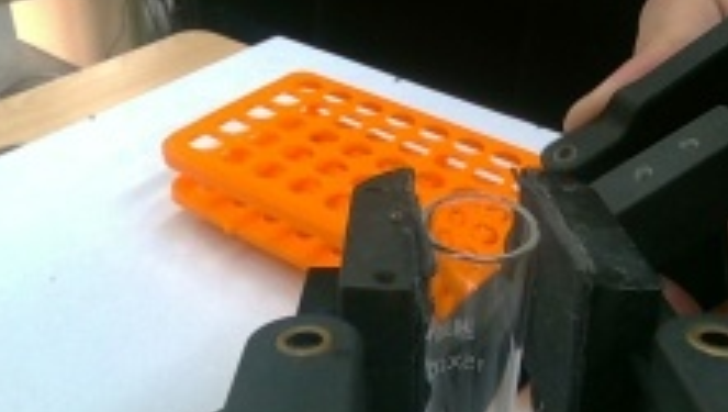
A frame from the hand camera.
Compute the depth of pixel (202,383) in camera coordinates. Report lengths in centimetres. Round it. 31 cm
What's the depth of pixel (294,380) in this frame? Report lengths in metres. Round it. 0.07 m
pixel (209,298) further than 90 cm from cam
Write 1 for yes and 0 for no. 0
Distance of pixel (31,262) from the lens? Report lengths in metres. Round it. 0.37 m
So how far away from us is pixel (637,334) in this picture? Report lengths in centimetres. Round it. 8 cm
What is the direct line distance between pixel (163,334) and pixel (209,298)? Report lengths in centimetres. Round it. 3 cm
